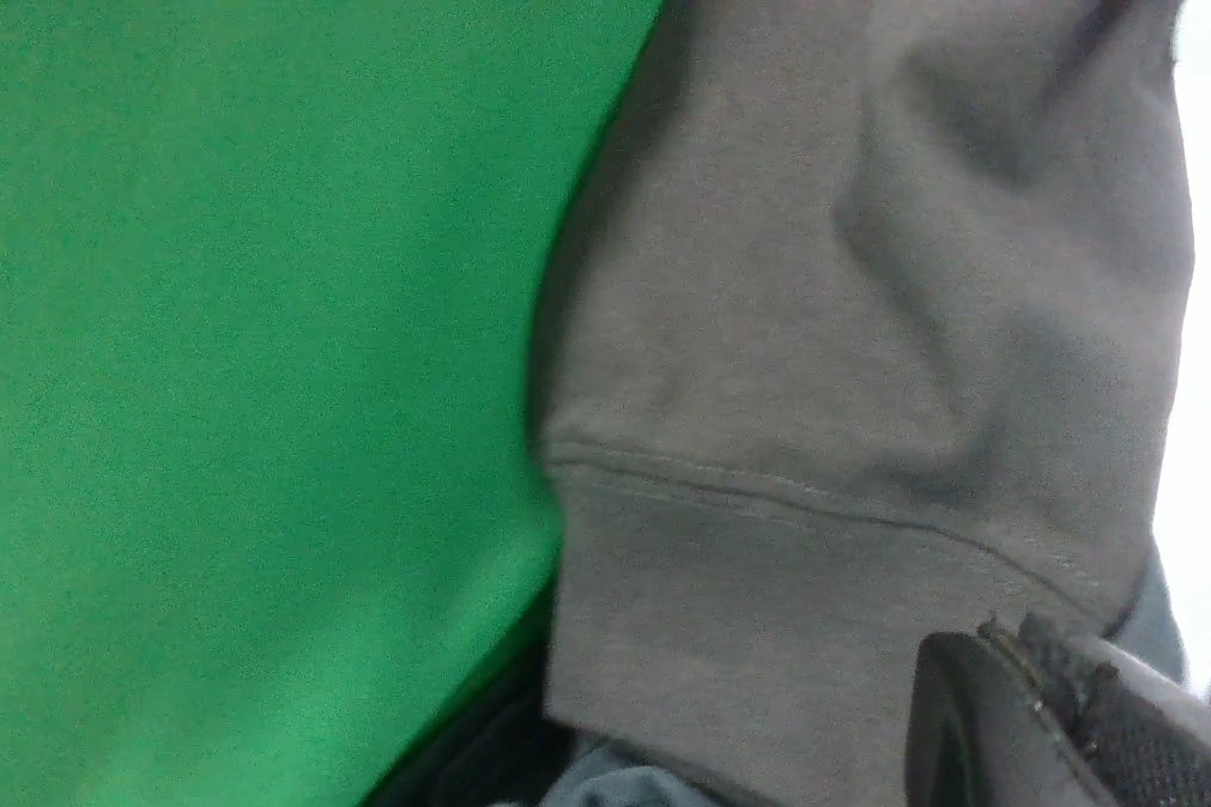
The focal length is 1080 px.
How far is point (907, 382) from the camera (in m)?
0.18
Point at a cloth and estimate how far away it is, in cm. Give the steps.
Pixel: (866, 283)
Endpoints: (539, 431), (1164, 431)
Span in the image = 1164 - 539 = 625 px
True span ≈ 10.2 cm
Depth = focal length · true span / span in the image = 1080 · 10.2 / 625 = 17.6 cm
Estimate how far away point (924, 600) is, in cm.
18.1
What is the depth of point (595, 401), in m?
0.19
